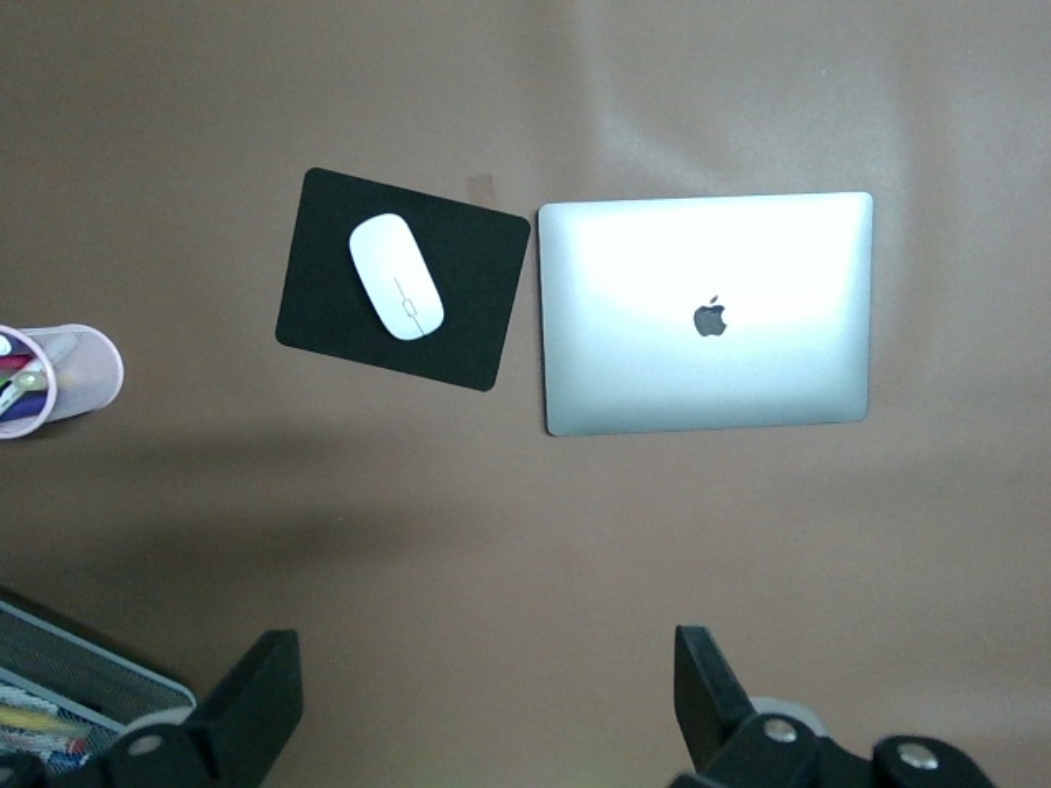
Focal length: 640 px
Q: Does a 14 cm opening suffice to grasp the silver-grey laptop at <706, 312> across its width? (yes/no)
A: No.
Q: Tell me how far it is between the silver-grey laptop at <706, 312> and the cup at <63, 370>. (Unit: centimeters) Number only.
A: 55.3
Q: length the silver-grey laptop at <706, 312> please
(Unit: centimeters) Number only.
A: 30.2
